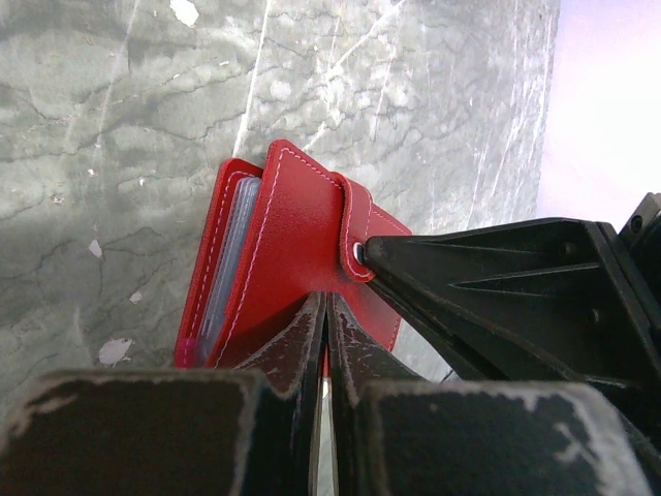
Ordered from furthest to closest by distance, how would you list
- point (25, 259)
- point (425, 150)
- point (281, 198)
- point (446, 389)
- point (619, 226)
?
point (619, 226), point (425, 150), point (281, 198), point (25, 259), point (446, 389)

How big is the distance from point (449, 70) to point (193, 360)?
0.22 m

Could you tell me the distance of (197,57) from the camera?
0.378ft

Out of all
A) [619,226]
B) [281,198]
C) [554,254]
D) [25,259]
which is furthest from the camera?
[619,226]

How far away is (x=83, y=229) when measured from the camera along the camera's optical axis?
0.10 meters

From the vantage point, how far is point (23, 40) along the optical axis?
3.30 inches

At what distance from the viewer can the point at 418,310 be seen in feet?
0.47

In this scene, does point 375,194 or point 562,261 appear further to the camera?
point 375,194

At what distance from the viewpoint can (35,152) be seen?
88 mm

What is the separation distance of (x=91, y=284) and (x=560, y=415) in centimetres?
10.5

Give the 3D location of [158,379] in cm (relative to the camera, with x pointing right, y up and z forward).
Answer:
(-1.5, -1.2, 3.6)

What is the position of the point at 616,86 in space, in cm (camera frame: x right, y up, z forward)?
(33.1, 19.0, 46.1)

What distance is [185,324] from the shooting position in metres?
0.12

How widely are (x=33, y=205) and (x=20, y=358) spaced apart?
0.04 meters

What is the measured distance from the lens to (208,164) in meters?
0.12

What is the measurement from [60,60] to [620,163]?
56.2 cm

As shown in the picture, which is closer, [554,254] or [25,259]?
[25,259]

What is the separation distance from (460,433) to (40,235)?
9.8 centimetres

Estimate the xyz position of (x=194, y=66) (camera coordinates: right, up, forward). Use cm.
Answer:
(-3.8, 5.3, 11.5)

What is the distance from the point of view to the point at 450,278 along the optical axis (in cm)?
14.4

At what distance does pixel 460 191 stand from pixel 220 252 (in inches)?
8.30

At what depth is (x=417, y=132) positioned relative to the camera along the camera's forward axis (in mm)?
225

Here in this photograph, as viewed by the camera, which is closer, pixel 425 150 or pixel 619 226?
pixel 425 150
